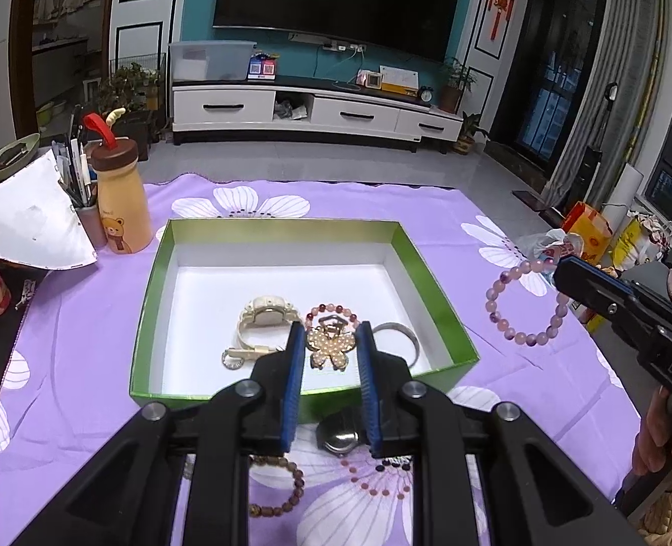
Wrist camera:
The spot at (x=353, y=143) — depth? In feet, please.

6.4

Could you estimate how far the spot at (x=198, y=54) is from the camera? In feet, please.

4.1

How far from the camera would you say the spot at (x=359, y=393) is? In feet, please.

0.7

Can you tell if the spot at (x=532, y=154) is closer to the camera than the spot at (x=308, y=36)? Write 1 for yes and 0 for no.

0

